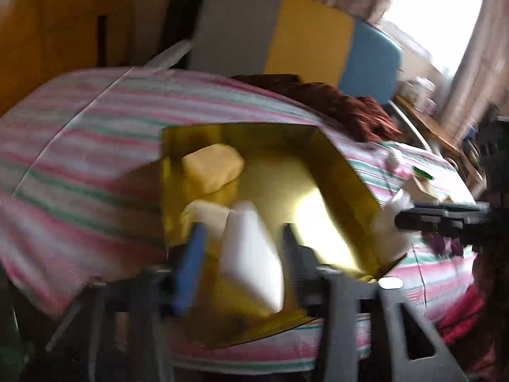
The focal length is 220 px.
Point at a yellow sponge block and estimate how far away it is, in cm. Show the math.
Position in the image: (214, 165)
Opposite edges: (202, 148), (225, 183)
Size in pixels = √((225 − 202)² + (183 − 148)²) = 42 px
Physical size ≈ 5.7 cm
Depth = focal length × physical size ÷ size in pixels = 220 × 5.7 ÷ 42 = 29.9 cm
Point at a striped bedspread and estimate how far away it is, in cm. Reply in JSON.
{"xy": [64, 176], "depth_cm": 24.4}
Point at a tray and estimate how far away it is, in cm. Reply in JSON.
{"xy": [297, 179], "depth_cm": 33.7}
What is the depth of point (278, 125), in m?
0.345
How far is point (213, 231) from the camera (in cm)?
19.7
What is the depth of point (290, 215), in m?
0.285
